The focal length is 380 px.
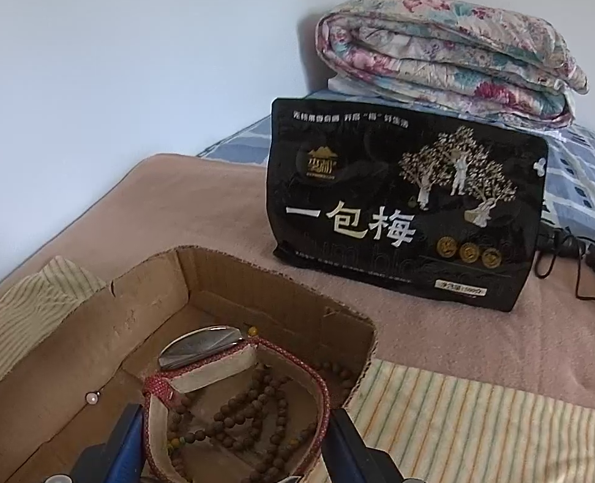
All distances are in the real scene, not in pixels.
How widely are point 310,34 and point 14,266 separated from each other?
3.272 ft

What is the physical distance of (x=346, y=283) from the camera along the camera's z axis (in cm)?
33.5

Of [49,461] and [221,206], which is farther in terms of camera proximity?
[221,206]

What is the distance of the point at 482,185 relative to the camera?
279 mm

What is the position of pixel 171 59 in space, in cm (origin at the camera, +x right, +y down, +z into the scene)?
(-19.6, -32.2, 56.8)

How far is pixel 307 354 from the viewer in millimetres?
248

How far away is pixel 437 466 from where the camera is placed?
18.8cm

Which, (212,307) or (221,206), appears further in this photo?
(221,206)

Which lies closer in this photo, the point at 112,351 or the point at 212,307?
the point at 112,351

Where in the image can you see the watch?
(229,373)

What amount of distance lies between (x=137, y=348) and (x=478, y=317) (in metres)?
0.28

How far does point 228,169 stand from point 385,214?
0.954ft

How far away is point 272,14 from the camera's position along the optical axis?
2.668ft

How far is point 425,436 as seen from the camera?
0.21 metres

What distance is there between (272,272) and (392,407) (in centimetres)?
11.9

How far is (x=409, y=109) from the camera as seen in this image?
10.95 inches

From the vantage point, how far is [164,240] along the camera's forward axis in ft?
1.30

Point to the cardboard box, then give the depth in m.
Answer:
[33, 379], 0.182 m

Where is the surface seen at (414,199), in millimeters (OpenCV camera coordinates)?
(97, -37, 302)
